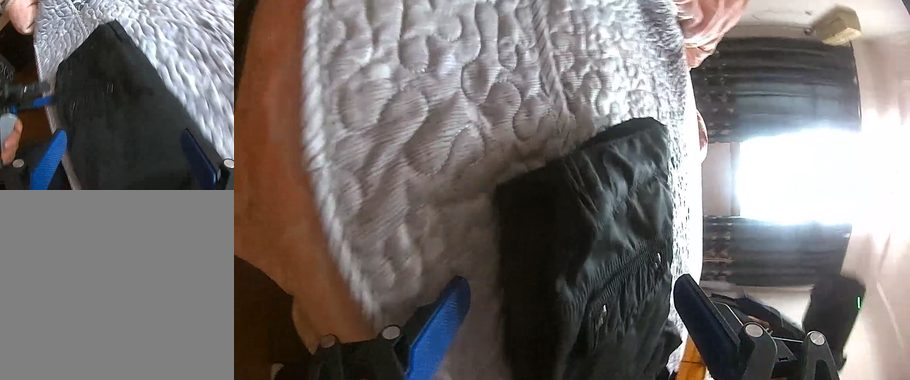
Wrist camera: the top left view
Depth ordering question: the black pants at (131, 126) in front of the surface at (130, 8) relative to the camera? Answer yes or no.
Yes
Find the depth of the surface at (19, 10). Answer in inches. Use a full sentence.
The surface at (19, 10) lies at roughly 12.8 inches from the camera.
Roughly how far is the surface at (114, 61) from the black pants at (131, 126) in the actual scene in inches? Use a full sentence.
The real-world distance between the surface at (114, 61) and the black pants at (131, 126) is approximately 4.1 inches.
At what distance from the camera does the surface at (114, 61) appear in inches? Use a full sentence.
The surface at (114, 61) has a depth from the camera of 9.9 inches.
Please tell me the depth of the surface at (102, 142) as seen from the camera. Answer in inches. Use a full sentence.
The surface at (102, 142) is at a depth of 10.1 inches.
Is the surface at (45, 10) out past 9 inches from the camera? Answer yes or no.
Yes
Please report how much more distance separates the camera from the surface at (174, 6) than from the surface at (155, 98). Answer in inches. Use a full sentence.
The surface at (174, 6) is farther from the camera than the surface at (155, 98) by 1.7 inches.
